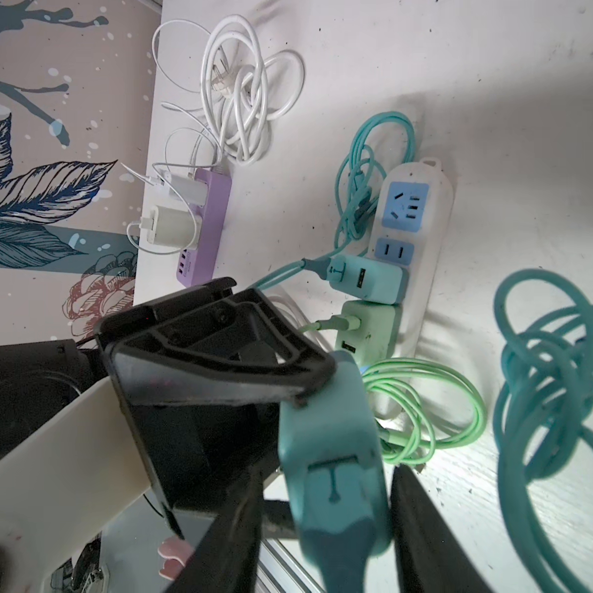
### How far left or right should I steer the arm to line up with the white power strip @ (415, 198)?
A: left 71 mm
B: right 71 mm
B

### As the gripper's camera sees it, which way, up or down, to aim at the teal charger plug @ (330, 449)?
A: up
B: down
A

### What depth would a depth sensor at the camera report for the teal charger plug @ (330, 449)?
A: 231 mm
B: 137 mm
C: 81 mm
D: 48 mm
C

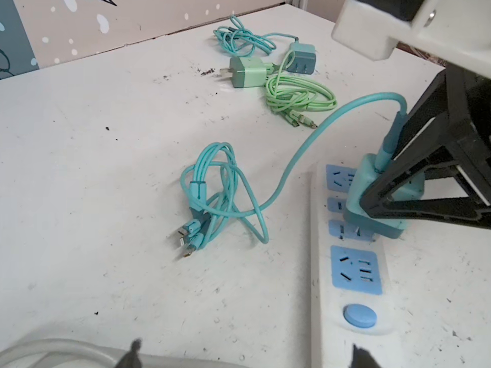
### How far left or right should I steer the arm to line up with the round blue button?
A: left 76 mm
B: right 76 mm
B

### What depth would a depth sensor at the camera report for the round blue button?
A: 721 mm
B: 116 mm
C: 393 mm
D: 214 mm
D

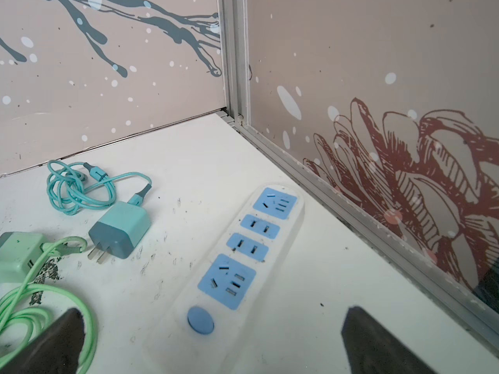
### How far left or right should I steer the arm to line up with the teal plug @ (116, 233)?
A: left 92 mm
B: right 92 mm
A

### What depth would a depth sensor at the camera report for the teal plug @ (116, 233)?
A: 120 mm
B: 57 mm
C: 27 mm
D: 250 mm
D

